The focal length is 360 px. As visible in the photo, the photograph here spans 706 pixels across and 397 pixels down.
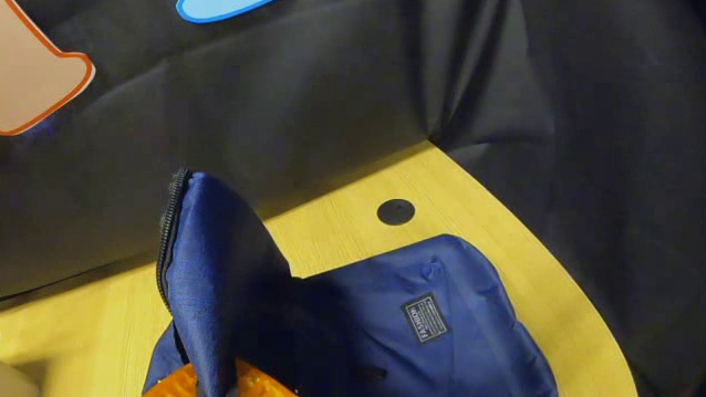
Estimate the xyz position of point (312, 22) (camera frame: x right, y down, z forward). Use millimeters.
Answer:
(-32, -245, 392)

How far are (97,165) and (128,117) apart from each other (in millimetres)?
85

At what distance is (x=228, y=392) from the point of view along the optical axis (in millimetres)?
99

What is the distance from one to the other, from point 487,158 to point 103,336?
743 mm

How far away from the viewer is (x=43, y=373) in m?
0.335

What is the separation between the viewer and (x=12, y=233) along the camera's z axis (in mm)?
333

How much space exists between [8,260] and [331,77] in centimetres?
59.6

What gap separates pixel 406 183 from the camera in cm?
57.3

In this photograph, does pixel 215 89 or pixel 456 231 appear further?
pixel 456 231

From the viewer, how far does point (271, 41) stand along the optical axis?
38.5 cm

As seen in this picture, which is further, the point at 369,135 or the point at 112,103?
the point at 369,135

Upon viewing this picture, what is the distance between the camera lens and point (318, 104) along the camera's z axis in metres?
0.466

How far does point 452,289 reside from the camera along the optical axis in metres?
0.334

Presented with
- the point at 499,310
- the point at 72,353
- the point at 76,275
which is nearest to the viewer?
the point at 499,310

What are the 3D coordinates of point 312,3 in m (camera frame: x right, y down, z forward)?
(-0.027, -0.268, 0.377)

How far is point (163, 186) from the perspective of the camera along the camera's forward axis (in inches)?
16.98

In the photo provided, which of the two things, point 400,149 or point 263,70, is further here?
point 400,149

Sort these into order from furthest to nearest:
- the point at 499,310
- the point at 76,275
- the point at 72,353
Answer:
the point at 76,275
the point at 72,353
the point at 499,310

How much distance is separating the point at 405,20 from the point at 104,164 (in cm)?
46.6

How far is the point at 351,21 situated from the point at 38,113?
40.8cm

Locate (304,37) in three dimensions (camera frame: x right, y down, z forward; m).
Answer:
(-0.044, -0.225, 0.399)

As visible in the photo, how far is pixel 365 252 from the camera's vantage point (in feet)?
1.561

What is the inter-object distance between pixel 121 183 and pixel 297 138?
0.829ft
